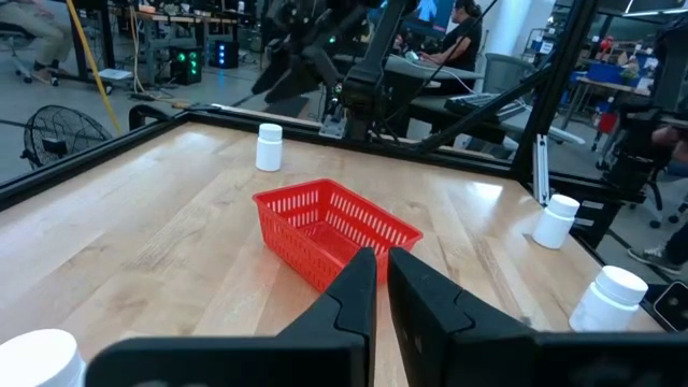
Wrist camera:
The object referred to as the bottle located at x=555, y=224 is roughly 8 centimetres long.
